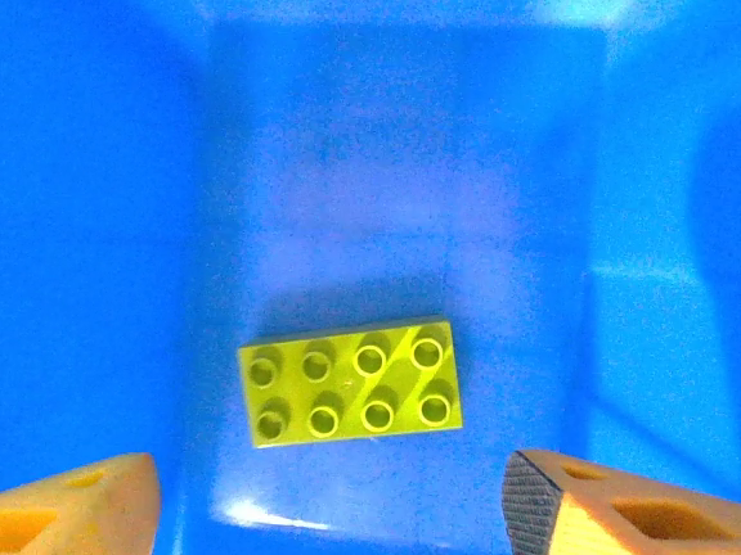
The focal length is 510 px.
Give a pixel on the lime brick, and its distance along the optical axis in centimetres.

(349,393), 15.2 cm

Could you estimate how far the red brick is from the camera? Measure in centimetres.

I can't spot any red brick.

